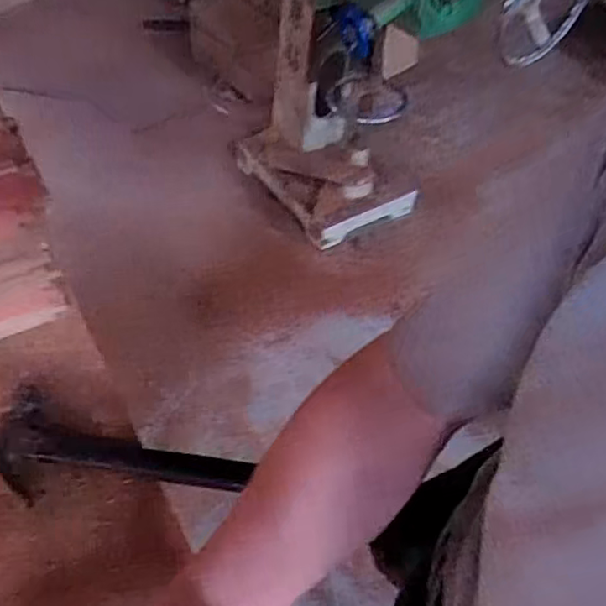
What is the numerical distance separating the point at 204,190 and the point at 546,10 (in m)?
1.011

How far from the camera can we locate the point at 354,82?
72.22 inches

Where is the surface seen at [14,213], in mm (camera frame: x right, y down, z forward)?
(-313, -95, 634)

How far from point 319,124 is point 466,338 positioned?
1.621 m

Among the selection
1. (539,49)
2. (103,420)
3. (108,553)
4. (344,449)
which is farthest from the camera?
(539,49)

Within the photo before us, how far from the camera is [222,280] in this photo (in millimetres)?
1744

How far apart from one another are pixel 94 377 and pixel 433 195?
1.574 metres

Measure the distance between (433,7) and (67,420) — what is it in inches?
47.14

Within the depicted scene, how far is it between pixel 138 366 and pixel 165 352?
8.6cm

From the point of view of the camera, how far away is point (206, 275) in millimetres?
1719

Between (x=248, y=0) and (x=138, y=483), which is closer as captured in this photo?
(x=138, y=483)

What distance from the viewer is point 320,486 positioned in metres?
0.394

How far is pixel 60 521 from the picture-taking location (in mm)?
583

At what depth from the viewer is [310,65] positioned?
1.808 m

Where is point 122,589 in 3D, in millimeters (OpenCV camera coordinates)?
(-173, 276, 547)

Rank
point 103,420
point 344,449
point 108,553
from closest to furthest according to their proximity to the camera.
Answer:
point 344,449
point 108,553
point 103,420

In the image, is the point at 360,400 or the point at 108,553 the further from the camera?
the point at 108,553

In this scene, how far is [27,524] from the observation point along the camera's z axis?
1.900 ft

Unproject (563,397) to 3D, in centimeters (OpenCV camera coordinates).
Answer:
(10.7, 4.1, 27.2)

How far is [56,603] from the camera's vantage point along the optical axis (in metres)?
0.535

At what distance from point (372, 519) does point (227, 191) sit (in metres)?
1.650

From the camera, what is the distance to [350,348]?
5.558 ft

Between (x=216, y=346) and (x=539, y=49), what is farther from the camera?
(x=216, y=346)
